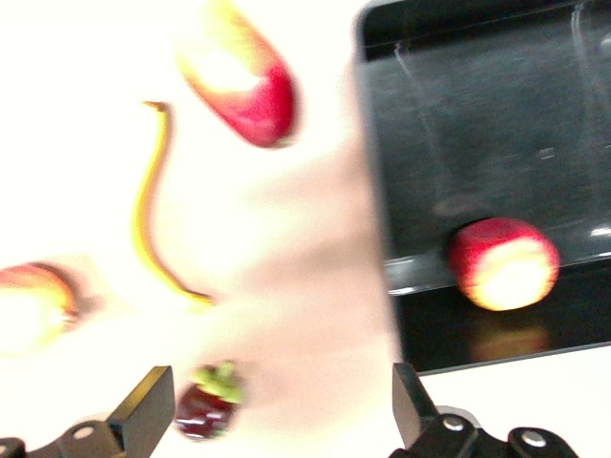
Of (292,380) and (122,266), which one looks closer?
(122,266)

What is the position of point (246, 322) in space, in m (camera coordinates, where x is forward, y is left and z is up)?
(0.366, 0.061, -0.088)

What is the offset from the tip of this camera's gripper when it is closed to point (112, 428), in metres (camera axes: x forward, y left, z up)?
(-0.054, 0.049, 0.003)

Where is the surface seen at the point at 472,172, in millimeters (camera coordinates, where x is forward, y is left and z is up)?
(317, -141, 52)

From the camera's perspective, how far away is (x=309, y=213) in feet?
1.08

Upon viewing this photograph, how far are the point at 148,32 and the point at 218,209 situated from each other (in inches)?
5.77

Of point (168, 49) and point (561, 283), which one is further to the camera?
point (561, 283)

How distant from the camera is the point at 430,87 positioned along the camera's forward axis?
29.4 centimetres

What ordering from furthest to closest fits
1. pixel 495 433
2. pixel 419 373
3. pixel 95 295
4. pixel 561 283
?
pixel 495 433
pixel 95 295
pixel 561 283
pixel 419 373

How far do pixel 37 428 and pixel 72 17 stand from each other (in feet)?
1.40

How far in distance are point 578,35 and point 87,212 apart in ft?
1.40

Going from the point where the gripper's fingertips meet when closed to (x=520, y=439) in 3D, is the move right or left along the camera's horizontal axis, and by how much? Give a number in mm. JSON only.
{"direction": "right", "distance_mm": 66}

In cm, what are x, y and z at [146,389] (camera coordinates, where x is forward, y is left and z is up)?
(12.7, 5.6, -5.4)

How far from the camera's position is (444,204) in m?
0.33

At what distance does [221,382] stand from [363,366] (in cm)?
14.5

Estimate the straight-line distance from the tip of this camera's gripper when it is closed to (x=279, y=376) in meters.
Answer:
0.24

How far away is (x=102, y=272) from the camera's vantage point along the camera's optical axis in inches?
13.68

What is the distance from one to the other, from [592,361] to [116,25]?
0.54m

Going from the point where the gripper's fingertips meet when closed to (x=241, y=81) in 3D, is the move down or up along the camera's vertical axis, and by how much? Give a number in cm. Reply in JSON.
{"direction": "up", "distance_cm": 16.3}

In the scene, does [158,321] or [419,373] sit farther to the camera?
[158,321]

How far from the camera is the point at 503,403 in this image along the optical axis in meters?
0.40

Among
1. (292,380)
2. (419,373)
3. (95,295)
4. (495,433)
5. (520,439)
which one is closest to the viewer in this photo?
(520,439)

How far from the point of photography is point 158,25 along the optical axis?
0.28m

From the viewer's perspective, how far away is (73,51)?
0.28m

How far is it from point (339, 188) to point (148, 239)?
0.18 metres

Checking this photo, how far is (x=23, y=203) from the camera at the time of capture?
32.5cm

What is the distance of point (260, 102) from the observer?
0.824 ft
